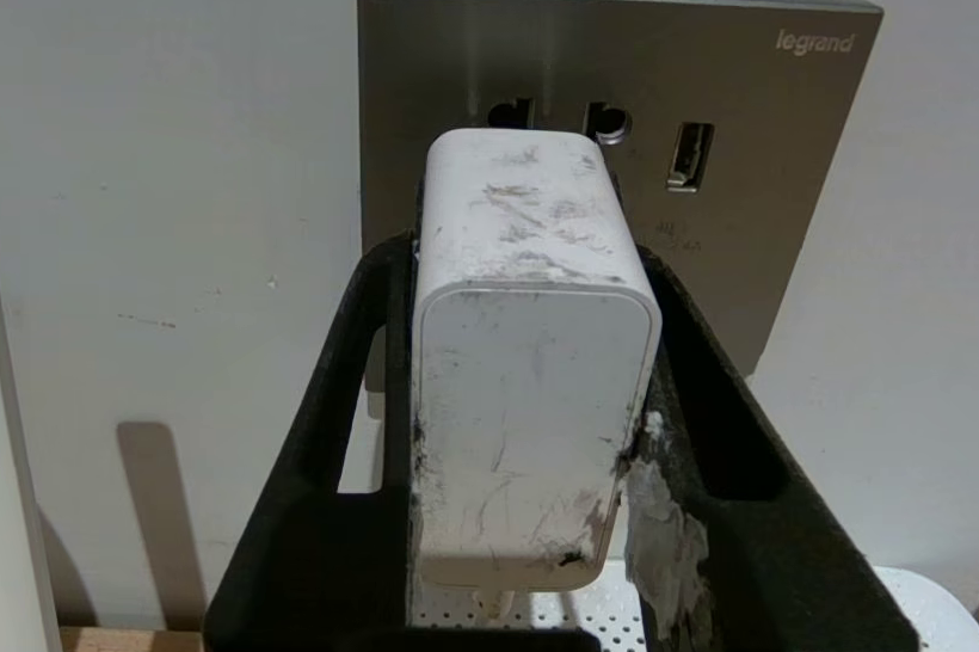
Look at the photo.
From this photo, how wide is the adapter?
A. 3.1 centimetres
B. 1.5 centimetres
A.
From end to end, how long is the adapter?
A. 11.7 centimetres
B. 7.3 centimetres
C. 18.7 centimetres
D. 30.0 centimetres
B.
From the camera, how far is the grey wall socket?
A. 14.7 centimetres
B. 28.6 centimetres
A.
Estimate the real-world distance between the adapter and the grey wall socket.
A. 0.7 centimetres
B. 3.2 centimetres
C. 6.9 centimetres
D. 1.5 centimetres
C.
